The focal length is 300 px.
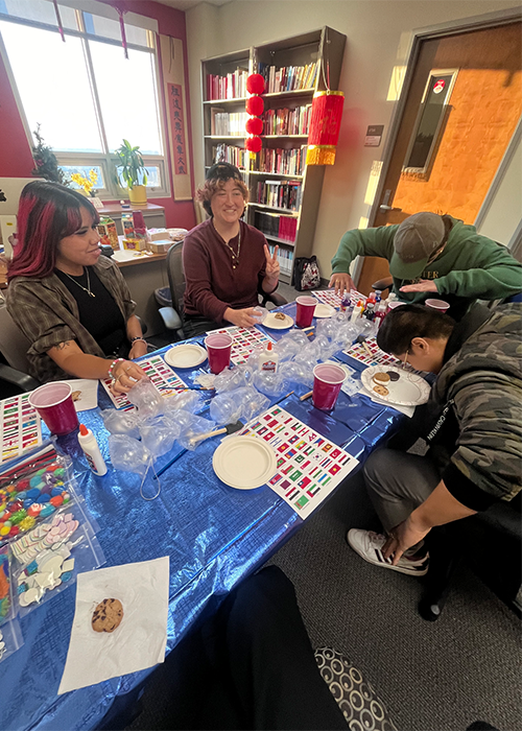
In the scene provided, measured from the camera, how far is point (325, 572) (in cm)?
136

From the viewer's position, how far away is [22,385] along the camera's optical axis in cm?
117

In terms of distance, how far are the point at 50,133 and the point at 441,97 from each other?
14.7 feet

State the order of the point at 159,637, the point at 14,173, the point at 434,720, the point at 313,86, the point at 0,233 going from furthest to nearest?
the point at 14,173, the point at 313,86, the point at 0,233, the point at 434,720, the point at 159,637

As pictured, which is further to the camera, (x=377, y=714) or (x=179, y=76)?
(x=179, y=76)

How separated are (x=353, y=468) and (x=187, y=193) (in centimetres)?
560

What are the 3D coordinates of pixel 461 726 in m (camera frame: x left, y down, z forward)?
(-0.67, 1.20, 1.01)

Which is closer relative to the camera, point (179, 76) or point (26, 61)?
point (26, 61)

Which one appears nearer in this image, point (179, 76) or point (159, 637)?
point (159, 637)

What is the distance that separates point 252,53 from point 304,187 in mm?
1528

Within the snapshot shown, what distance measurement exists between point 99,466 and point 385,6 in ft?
13.5

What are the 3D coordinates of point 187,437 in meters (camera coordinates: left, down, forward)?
(0.23, 0.22, 0.93)

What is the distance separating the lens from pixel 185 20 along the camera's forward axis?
418 centimetres

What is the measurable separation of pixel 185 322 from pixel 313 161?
2352 millimetres

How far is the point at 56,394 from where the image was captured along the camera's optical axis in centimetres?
91

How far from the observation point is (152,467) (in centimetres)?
86

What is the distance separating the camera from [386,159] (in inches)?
118

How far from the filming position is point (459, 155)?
2.65m

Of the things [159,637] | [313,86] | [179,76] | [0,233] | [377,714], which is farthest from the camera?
[179,76]

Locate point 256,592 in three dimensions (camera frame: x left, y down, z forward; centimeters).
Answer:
(1, 55, 74)

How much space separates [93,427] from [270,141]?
14.1ft

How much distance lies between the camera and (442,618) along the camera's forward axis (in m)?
1.25

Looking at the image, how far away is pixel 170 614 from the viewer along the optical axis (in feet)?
1.95
